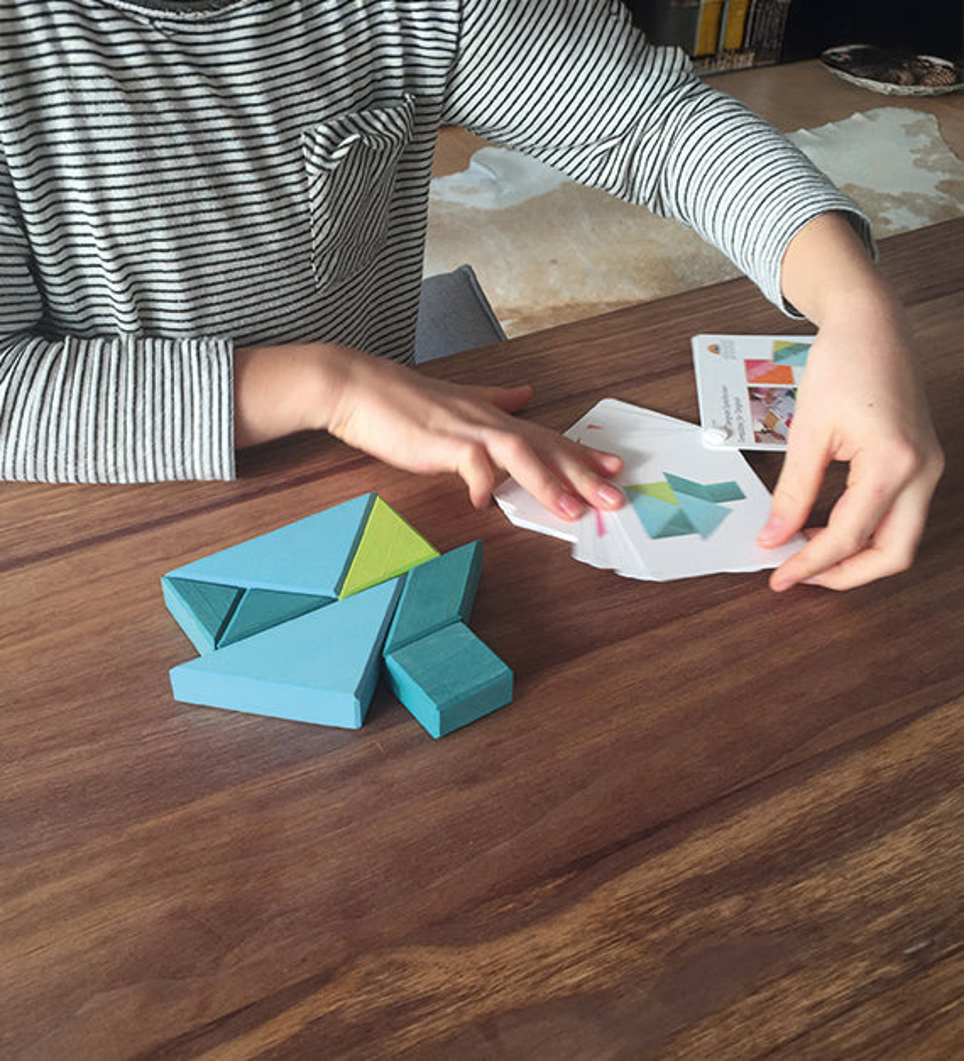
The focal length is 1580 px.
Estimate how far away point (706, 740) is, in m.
0.64
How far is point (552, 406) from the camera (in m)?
0.83
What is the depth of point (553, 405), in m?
0.83
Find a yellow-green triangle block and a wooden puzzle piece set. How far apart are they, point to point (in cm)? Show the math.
Yellow-green triangle block: at (384, 550), depth ≈ 70.5 cm
Wooden puzzle piece set: at (337, 623), depth ≈ 67.0 cm
Gap in the image plane ≈ 3.5 cm
Depth gap = 70.5 − 67.0 = 3.5 cm
Distance = √(gap in the image plane² + depth gap²) = √(3.5² + 3.5²) = 4.9 cm
